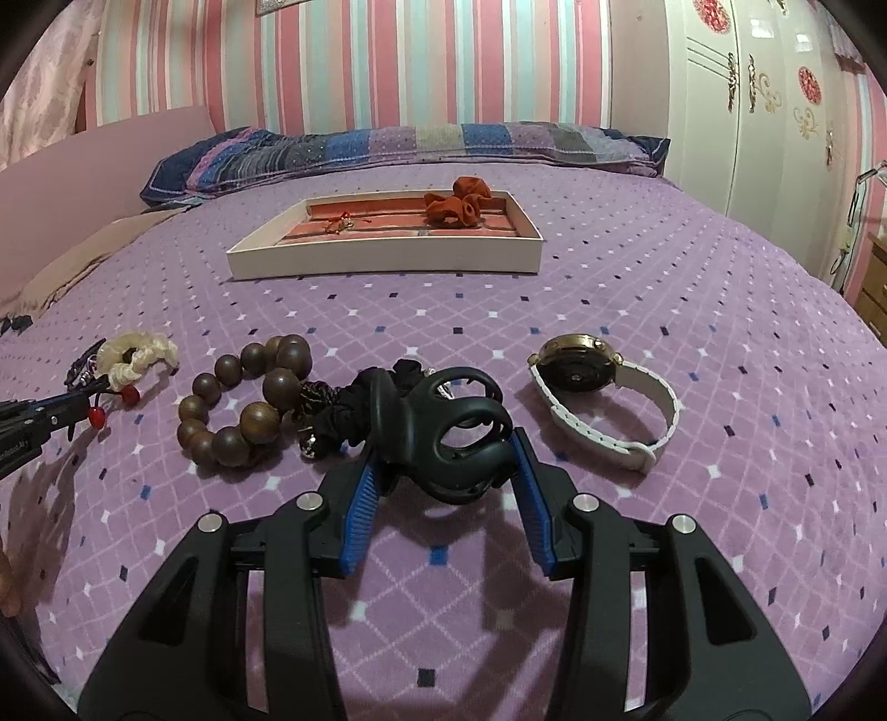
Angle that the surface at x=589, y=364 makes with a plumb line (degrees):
2°
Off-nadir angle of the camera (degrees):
51°
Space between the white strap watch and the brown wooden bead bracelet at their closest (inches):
4.3 inches
